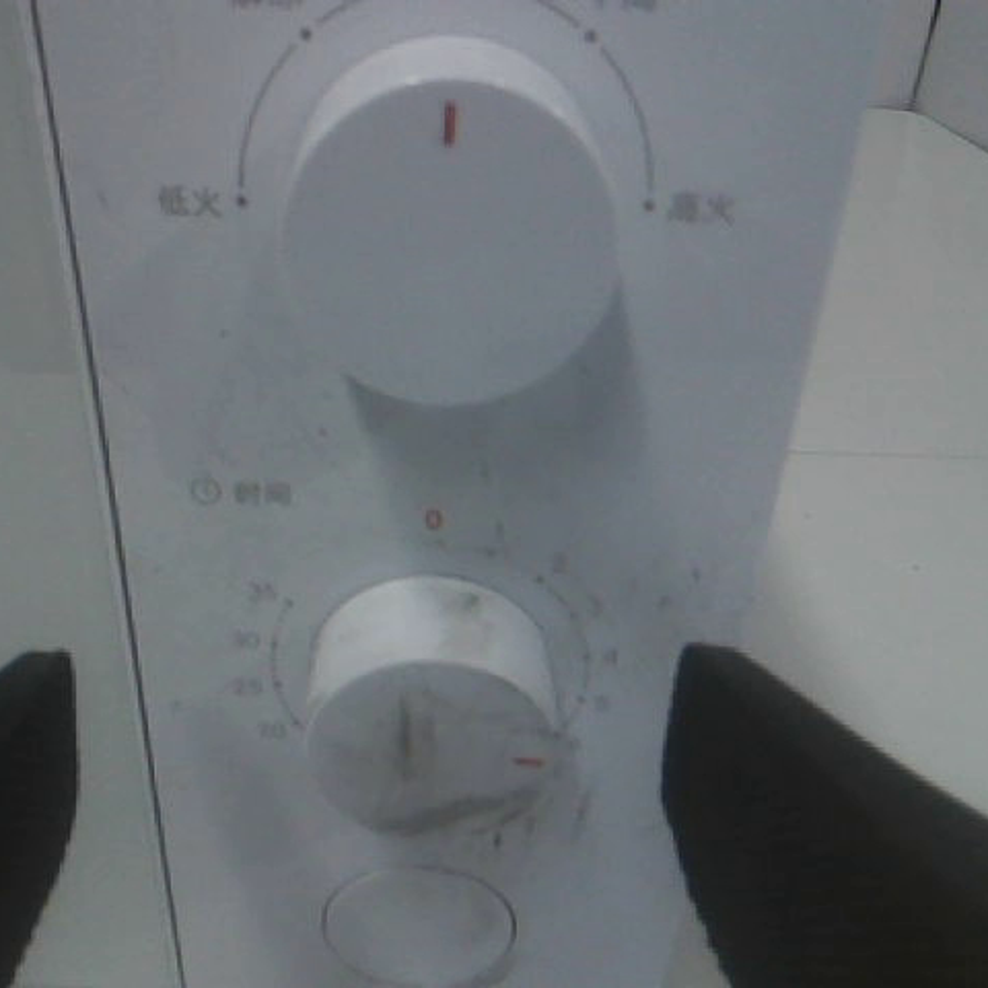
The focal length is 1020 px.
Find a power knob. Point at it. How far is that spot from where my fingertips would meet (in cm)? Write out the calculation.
Where the fingertips would meet: pixel (373, 721), depth ≈ 12.0 cm
Power knob: pixel (449, 248), depth ≈ 10.8 cm
Ahead = object depth − fingertip depth = 10.8 − 12.0 = -1.2 cm
Right of the fingertips ≈ 0.8 cm
Down from the fingertips ≈ -5.3 cm
Distance = √(ahead² + right² + down²) = √((-1.2)² + 0.8² + (-5.3)²) = 5.5 cm
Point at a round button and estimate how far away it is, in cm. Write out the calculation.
Location: (414, 927)
Edge pixels: (324, 927), (513, 927)
Apparent size = 513 − 324 = 189 px
True size ≈ 3.5 cm
Depth = focal length × true size / apparent size = 1020 × 3.5 / 189 = 18.9 cm
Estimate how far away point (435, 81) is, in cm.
10.1
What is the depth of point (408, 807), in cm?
15.1
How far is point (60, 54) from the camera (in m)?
0.117
